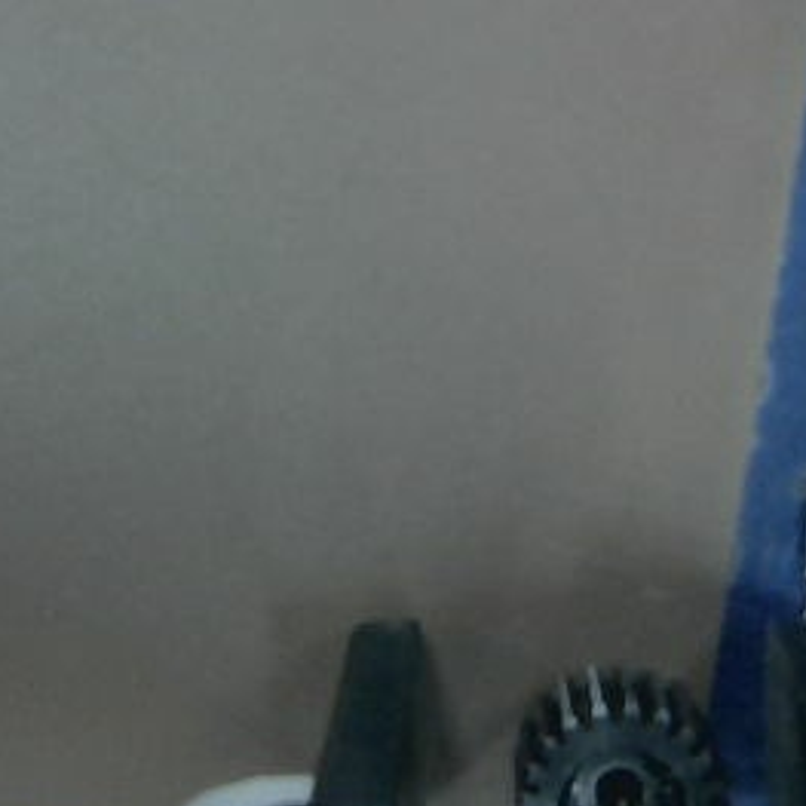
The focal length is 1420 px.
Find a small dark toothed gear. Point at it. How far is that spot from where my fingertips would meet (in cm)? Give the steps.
Where the fingertips would meet: pixel (593, 708), depth ~ 16.0 cm
Small dark toothed gear: pixel (620, 792), depth ~ 14.7 cm
Forward = object depth - fingertip depth = 14.7 - 16.0 = -1.3 cm
Right of the fingertips ~ 0.2 cm
Down from the fingertips ~ 0.4 cm
Total distance = sqrt(forward**2 + right**2 + down**2) = sqrt((-1.3)**2 + 0.2**2 + 0.4**2) = 1.4 cm
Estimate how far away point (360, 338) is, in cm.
15.2
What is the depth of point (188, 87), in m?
0.150
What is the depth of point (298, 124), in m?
0.150
